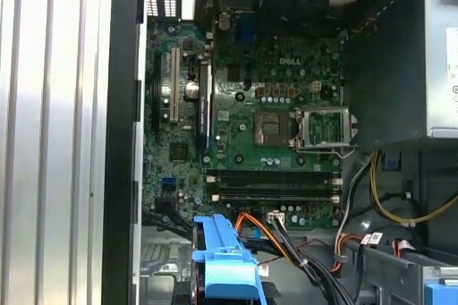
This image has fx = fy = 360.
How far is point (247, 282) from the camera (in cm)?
11.4
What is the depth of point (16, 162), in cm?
42.6
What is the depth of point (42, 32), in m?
0.437
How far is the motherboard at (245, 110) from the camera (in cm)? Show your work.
Actual size ≈ 20.9 cm
Endpoints: (237, 213), (251, 37)
Apparent size = √((251 - 237)² + (213 - 37)²) = 177 px
Distance from the camera = focal length × actual size / apparent size = 360 × 20.9 / 177 = 42.5 cm
